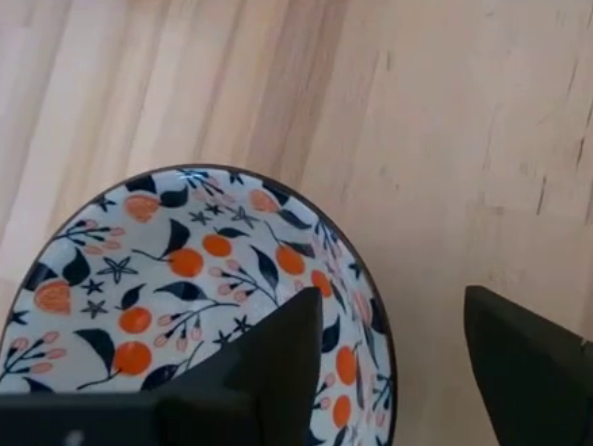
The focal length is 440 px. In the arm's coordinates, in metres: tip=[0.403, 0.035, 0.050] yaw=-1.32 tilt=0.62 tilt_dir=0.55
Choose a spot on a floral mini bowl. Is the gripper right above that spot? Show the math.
Floral mini bowl: pixel (183, 255)
Going straight down, the gripper lands at: (415, 319)
Offset right in the picture: about -0.078 m
Offset up in the picture: about 0.022 m
Picture right, in the arm's axes = (cos(yaw), sin(yaw)) = (cos(-1.32), sin(-1.32)) = (0.248, -0.969)
Picture up, in the arm's axes = (-sin(yaw), cos(yaw)) = (0.969, 0.248)
Move = offset right * picture right + offset up * picture up = -0.078 * (0.248, -0.969) + 0.022 * (0.969, 0.248) = (0.002, 0.081) m
New position = tip + move = (0.403, 0.035) + (0.002, 0.081) = (0.405, 0.116) m
Distance to move = sqrt(0.002^2 + 0.081^2) = 0.081 m
Lined up (within 0.02 m)? 0.081 >= 0.02, so no
